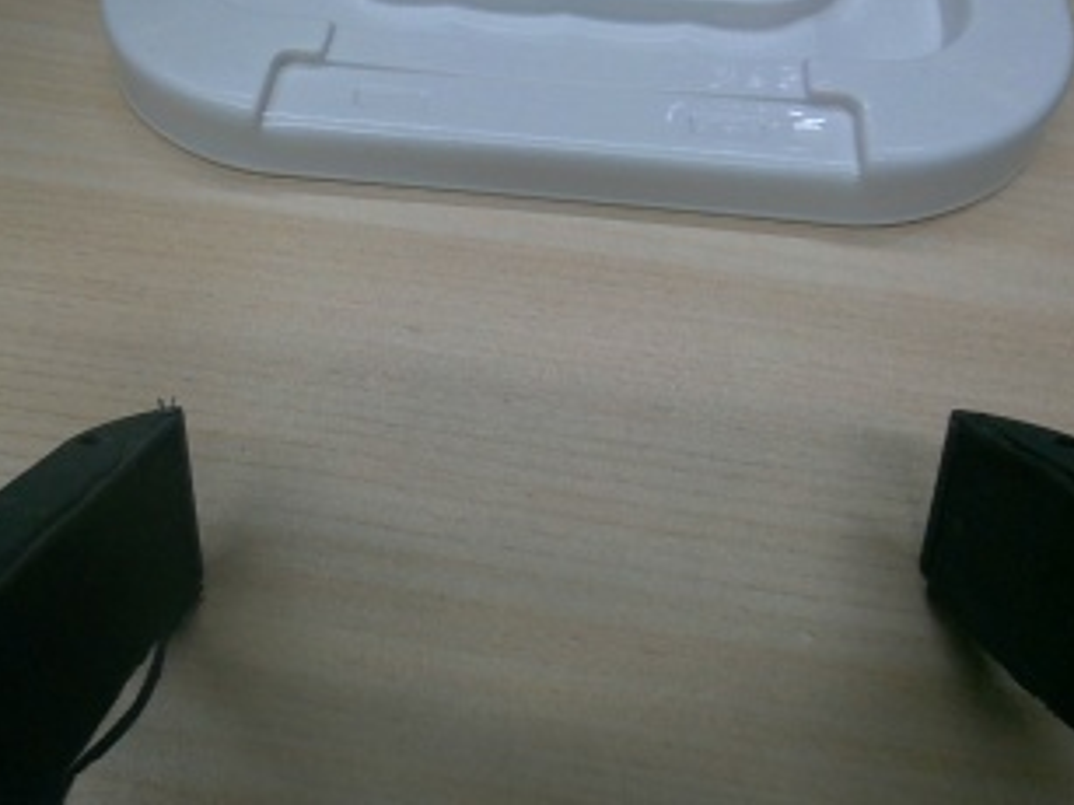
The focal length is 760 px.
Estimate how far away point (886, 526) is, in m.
0.100
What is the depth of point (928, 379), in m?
0.110
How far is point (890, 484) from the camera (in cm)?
10.3
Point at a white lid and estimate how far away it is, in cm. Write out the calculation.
Location: (792, 92)
Edges: (127, 94), (1061, 94)
Apparent span = 1061 - 127 = 934 px
Physical span ≈ 15.2 cm
Distance from the camera = focal length · physical span / apparent span = 760 · 15.2 / 934 = 12.4 cm
